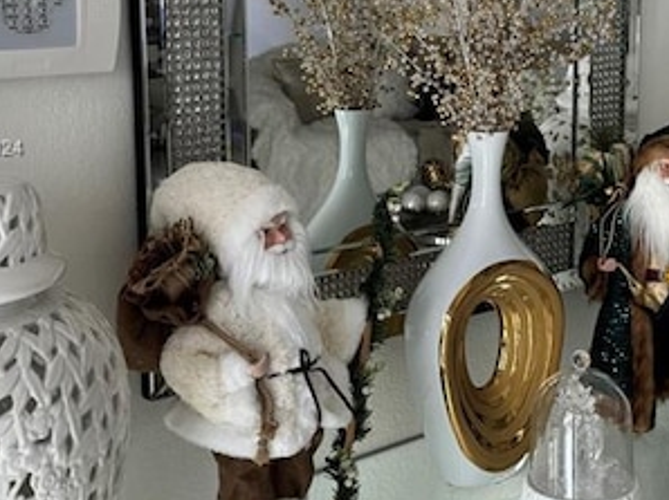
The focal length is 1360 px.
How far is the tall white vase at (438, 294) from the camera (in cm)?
143.5
